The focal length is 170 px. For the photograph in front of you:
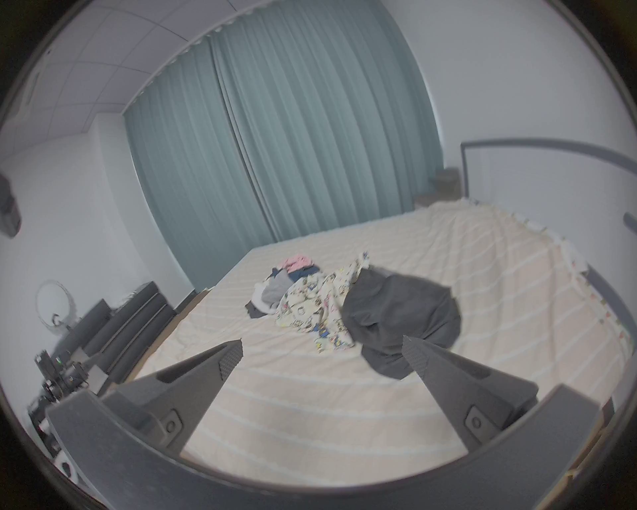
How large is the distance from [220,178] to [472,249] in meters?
1.98

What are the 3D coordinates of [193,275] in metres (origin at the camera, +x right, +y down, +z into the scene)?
(-1.739, 0.280, 2.063)

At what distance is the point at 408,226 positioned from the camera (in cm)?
96.5

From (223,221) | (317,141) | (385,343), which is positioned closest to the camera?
(385,343)

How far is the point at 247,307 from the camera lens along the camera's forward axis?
0.73 metres

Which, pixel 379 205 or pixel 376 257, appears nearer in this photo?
pixel 376 257

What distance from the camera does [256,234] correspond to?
67.80 inches

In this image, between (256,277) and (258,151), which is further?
(258,151)

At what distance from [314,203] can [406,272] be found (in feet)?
3.67

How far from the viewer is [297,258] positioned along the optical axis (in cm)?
81.0

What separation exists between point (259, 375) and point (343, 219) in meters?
1.39

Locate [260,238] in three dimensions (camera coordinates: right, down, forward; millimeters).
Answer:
(-603, -177, 1738)

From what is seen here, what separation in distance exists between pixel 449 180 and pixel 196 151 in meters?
2.35

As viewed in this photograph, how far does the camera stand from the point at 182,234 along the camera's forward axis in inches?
70.49

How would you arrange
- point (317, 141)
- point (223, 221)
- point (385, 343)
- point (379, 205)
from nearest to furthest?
point (385, 343) < point (317, 141) < point (379, 205) < point (223, 221)

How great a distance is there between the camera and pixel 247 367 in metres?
0.46

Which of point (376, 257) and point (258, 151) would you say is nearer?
point (376, 257)

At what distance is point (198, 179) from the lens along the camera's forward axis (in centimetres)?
149.0

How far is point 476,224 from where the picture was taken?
1.936 feet

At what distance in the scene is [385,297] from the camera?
0.34 meters

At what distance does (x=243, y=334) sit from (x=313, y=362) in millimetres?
333

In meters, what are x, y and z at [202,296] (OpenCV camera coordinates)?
(-1.631, 0.570, 2.096)

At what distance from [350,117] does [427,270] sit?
132.1 centimetres
